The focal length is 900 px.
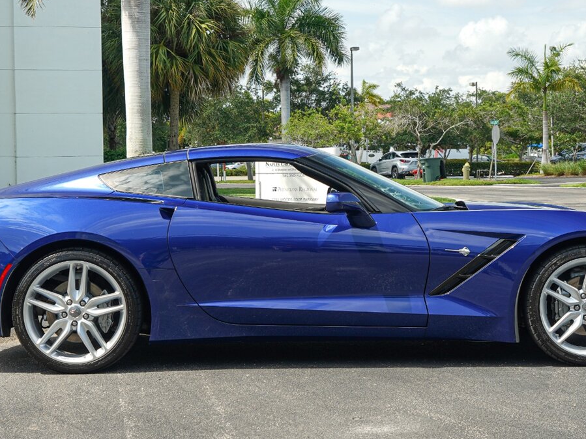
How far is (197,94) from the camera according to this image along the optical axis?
29677 mm

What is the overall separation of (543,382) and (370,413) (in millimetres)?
1098

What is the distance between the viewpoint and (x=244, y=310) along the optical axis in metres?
5.22

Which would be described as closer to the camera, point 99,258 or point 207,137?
point 99,258

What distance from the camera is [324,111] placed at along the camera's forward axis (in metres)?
63.9

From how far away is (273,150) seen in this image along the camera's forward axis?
5560 mm

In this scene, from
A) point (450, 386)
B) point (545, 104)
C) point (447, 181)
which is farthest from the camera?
point (545, 104)

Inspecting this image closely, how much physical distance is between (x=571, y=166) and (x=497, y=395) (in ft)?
133

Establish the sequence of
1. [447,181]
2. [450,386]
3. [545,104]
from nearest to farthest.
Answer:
[450,386], [447,181], [545,104]

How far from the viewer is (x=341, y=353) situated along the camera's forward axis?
19.0 feet

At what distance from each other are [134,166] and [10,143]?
19.8 meters

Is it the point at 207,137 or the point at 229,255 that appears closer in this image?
the point at 229,255

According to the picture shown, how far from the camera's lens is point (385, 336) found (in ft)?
17.0

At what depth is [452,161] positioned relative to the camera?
173 ft

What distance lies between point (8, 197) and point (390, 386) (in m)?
2.53

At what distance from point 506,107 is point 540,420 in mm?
50808

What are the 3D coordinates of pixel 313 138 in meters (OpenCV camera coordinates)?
(0.80, -3.20, 35.53)

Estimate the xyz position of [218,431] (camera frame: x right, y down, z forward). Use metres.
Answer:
(-0.35, 0.98, 4.21)

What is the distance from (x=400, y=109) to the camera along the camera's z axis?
49.5 meters

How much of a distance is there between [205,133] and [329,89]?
967 cm

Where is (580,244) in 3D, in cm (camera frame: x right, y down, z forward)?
(166, 15, 517)

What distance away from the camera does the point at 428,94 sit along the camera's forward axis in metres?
57.2

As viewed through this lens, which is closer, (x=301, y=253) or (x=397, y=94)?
(x=301, y=253)
